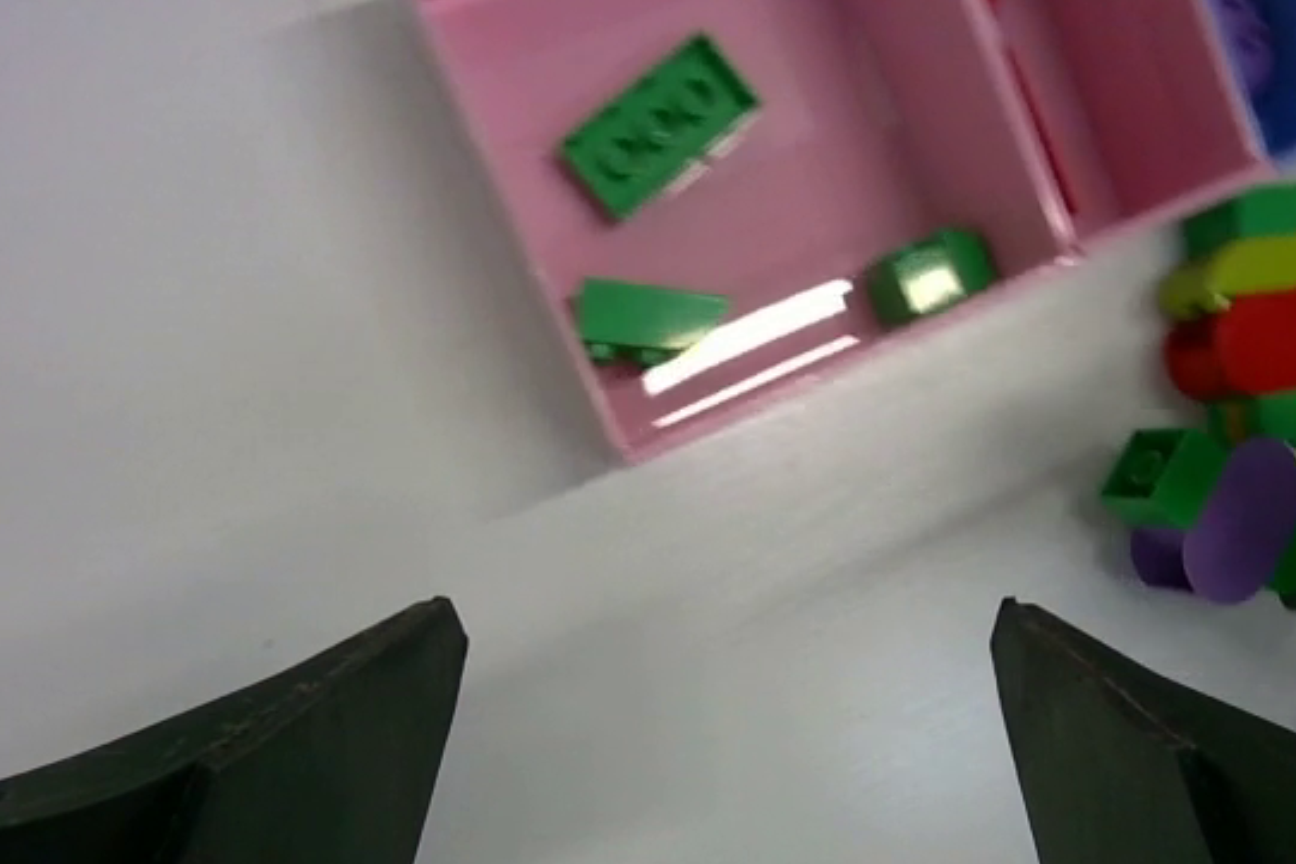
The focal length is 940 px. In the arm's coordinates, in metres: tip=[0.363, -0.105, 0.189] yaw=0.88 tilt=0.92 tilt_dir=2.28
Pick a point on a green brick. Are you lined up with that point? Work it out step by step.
Green brick: pixel (1270, 211)
Going straight down, the gripper lands at: (635, 576)
Error right in the image ~ 0.230 m
Error up in the image ~ 0.131 m
Image right, in the arm's axes = (cos(yaw), sin(yaw)) = (cos(0.88), sin(0.88)) = (0.637, 0.771)
Image up, in the arm's axes = (-sin(yaw), cos(yaw)) = (-0.771, 0.637)
Move = error right * image right + error up * image up = 0.230 * (0.637, 0.771) + 0.131 * (-0.771, 0.637) = (0.046, 0.261) m
New position = tip + move = (0.363, -0.105) + (0.046, 0.261) = (0.409, 0.156) m
Distance to move = sqrt(0.046**2 + 0.261**2) = 0.265 m
Lined up (within 0.02 m)? 0.265 >= 0.02, so no
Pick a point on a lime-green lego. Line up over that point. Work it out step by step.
Lime-green lego: pixel (913, 283)
Going straight down, the gripper lands at: (635, 576)
Error right in the image ~ 0.089 m
Error up in the image ~ 0.097 m
Image right, in the arm's axes = (cos(yaw), sin(yaw)) = (cos(0.88), sin(0.88)) = (0.637, 0.771)
Image up, in the arm's axes = (-sin(yaw), cos(yaw)) = (-0.771, 0.637)
Move = error right * image right + error up * image up = 0.089 * (0.637, 0.771) + 0.097 * (-0.771, 0.637) = (-0.018, 0.130) m
New position = tip + move = (0.363, -0.105) + (-0.018, 0.130) = (0.345, 0.025) m
Distance to move = sqrt((-0.018)**2 + 0.130**2) = 0.131 m
Lined up to begin with (within 0.02 m)? 0.131 >= 0.02, so no
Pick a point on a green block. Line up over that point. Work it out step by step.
Green block: pixel (657, 132)
Going straight down, the gripper lands at: (635, 576)
Error right in the image ~ 0.006 m
Error up in the image ~ 0.148 m
Image right, in the arm's axes = (cos(yaw), sin(yaw)) = (cos(0.88), sin(0.88)) = (0.637, 0.771)
Image up, in the arm's axes = (-sin(yaw), cos(yaw)) = (-0.771, 0.637)
Move = error right * image right + error up * image up = 0.006 * (0.637, 0.771) + 0.148 * (-0.771, 0.637) = (-0.110, 0.099) m
New position = tip + move = (0.363, -0.105) + (-0.110, 0.099) = (0.253, -0.006) m
Distance to move = sqrt((-0.110)**2 + 0.099**2) = 0.148 m
Lined up to begin with (within 0.02 m)? 0.148 >= 0.02, so no
